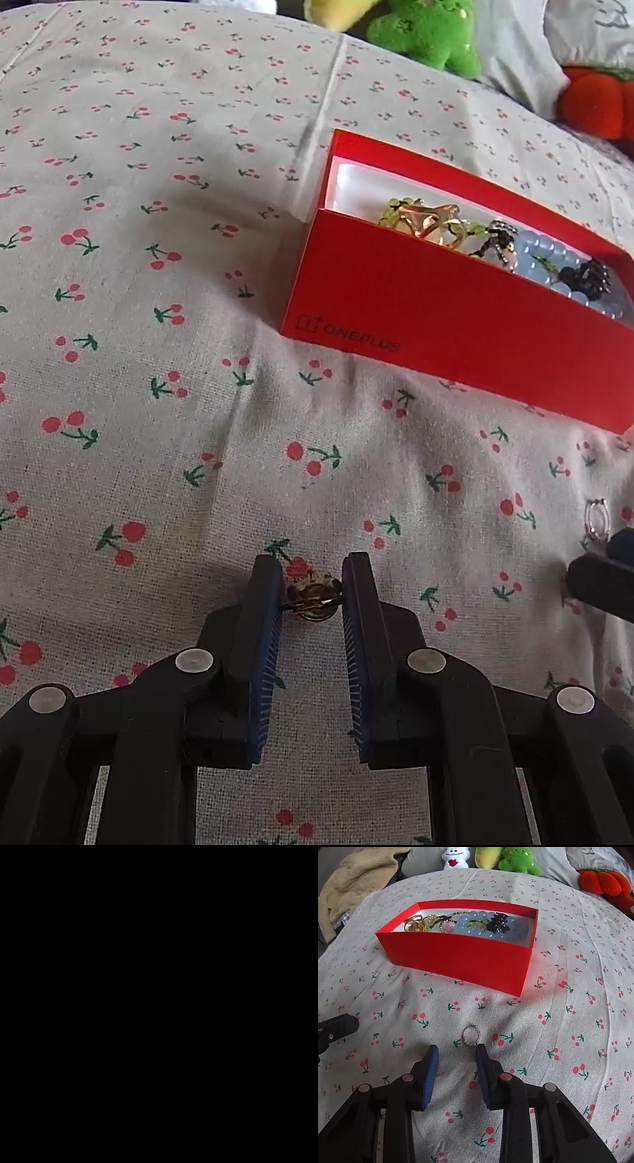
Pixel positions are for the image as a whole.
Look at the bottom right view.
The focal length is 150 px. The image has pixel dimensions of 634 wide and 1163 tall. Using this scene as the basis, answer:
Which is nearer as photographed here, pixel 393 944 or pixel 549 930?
pixel 393 944

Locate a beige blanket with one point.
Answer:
(358, 878)

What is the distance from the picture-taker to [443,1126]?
7.9 centimetres

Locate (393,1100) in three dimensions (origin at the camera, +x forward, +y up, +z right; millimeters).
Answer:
(52, -45, -37)

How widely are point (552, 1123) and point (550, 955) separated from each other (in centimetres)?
18.2

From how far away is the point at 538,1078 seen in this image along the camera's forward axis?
0.099 m

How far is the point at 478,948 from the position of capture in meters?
0.114

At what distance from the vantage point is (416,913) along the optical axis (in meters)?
0.187

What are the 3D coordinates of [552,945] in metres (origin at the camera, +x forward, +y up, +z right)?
(0.180, 0.084, 0.109)

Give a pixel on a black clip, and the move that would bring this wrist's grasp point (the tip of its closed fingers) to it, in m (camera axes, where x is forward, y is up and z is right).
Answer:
[498, 919], offset (0.007, 0.129, 0.038)

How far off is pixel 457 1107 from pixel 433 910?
24.2 centimetres

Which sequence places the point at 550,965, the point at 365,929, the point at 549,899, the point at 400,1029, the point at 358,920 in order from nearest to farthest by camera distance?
the point at 400,1029
the point at 550,965
the point at 549,899
the point at 365,929
the point at 358,920

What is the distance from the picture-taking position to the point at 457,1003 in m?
0.142

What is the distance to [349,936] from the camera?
0.933ft

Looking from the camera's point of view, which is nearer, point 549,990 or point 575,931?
point 549,990

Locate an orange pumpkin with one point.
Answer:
[602, 881]

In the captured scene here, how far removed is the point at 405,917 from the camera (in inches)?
6.90

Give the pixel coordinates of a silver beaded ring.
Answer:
(471, 1036)

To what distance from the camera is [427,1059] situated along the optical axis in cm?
9.0

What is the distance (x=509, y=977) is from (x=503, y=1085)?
87mm

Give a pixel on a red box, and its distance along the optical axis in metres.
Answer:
[463, 959], 0.131 metres

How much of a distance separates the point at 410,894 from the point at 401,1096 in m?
0.507
